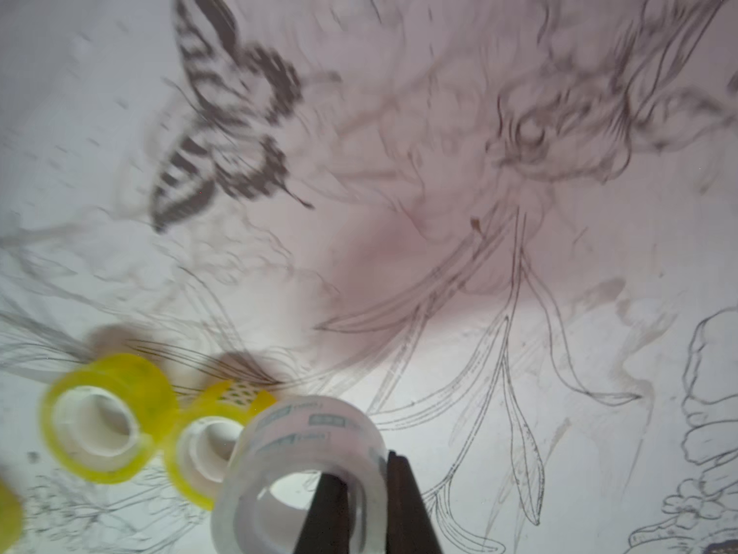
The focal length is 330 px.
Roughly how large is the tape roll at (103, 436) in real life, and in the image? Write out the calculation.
True size ≈ 4.5 cm
Edge pixels: (68, 374), (150, 457)
Apparent size = √((150 − 68)² + (457 − 374)²) = 117 px
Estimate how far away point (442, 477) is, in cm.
15.2
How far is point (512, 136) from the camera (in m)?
0.124
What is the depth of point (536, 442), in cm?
14.7
